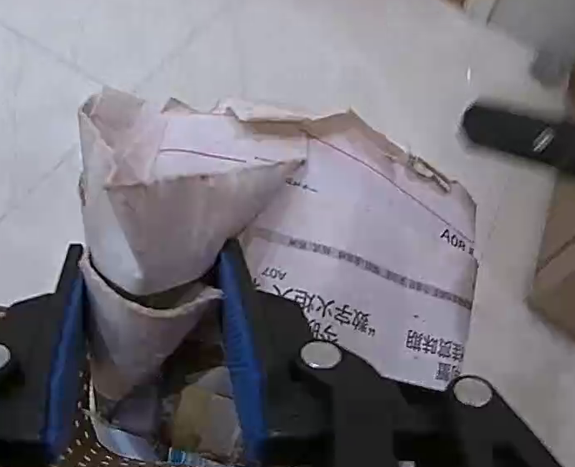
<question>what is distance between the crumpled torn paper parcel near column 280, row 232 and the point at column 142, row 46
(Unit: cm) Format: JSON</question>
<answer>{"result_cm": 108.7}</answer>
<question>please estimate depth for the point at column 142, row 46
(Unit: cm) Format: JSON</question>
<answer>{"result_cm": 108.2}</answer>
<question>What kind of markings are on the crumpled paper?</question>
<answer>It has dark printed Chinese characters and thin lines on it.</answer>
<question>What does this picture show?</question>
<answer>A black gripper with blue-edged fingers is around a crumpled piece of printed paper, with a pale tiled floor behind it.</answer>
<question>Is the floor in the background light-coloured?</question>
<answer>Yes, the floor is light-coloured.</answer>
